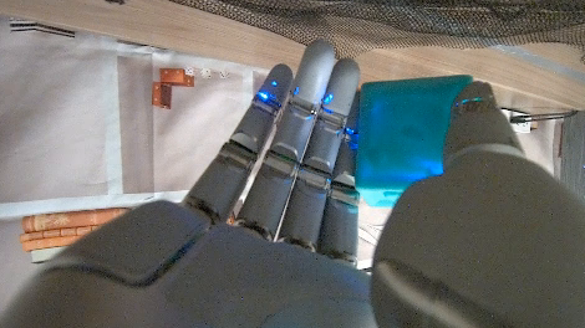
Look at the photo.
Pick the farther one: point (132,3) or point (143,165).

Point (143,165).

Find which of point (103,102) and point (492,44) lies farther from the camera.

Point (103,102).

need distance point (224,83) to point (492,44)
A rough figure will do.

369 millimetres.

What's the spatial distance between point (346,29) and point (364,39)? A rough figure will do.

41 millimetres.

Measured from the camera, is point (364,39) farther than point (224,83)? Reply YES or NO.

NO.

